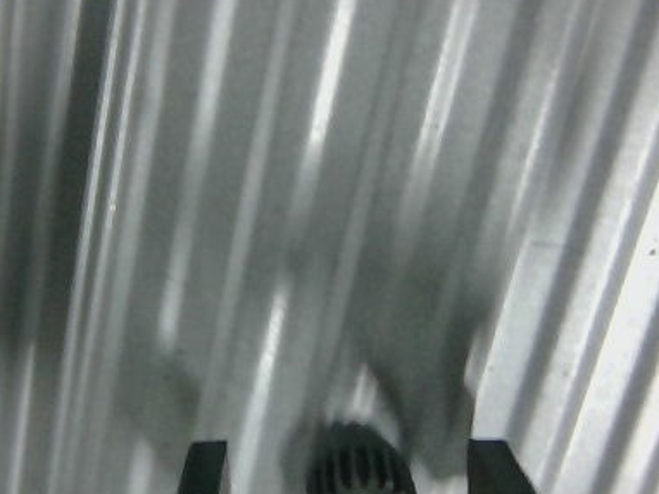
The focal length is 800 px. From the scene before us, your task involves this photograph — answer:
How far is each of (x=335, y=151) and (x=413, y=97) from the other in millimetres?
17

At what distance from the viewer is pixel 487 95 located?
14.2 centimetres

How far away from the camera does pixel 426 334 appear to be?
156 mm

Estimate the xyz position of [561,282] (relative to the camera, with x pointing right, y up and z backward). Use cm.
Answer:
(4.3, -0.7, -15.3)

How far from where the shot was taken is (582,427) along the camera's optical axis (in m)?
0.164

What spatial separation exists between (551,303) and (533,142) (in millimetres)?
31

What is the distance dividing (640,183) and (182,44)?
0.282 feet

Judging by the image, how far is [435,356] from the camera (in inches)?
6.21

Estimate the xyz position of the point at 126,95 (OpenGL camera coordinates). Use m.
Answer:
(-0.036, 0.027, -0.139)

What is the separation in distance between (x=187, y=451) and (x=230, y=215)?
5.0 cm

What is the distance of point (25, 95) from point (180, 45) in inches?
1.13

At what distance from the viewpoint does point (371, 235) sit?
0.490 feet

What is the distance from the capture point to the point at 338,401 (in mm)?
160

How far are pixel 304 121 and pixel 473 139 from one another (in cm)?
3.0

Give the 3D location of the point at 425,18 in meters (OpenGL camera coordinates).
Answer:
(0.016, 0.039, -0.137)

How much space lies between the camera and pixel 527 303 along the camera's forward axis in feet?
0.507

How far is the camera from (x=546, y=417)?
163mm

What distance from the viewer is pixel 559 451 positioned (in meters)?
0.165
